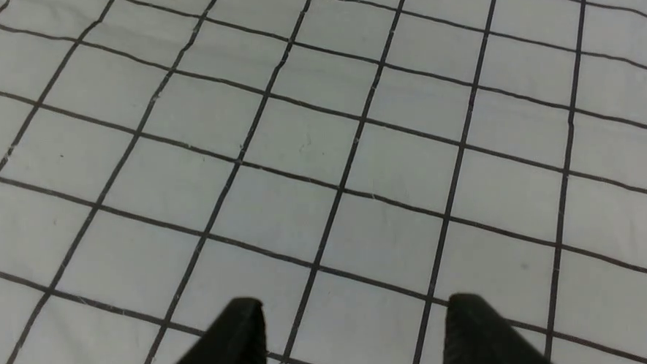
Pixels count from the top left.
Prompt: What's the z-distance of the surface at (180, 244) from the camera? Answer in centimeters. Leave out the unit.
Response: 28.1

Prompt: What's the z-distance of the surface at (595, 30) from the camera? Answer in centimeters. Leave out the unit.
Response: 36.2

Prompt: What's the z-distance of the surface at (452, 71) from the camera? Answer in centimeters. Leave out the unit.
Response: 34.1

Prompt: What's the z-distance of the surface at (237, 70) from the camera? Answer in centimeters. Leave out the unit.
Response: 33.3

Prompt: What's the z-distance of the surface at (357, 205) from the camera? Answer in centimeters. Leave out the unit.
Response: 29.5

